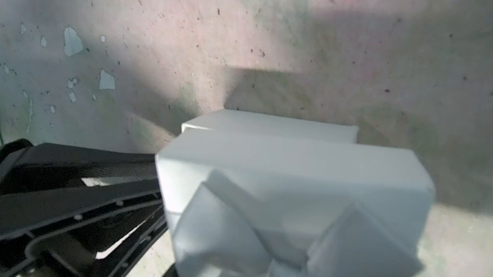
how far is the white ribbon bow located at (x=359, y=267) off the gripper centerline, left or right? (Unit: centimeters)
2.0 to the right

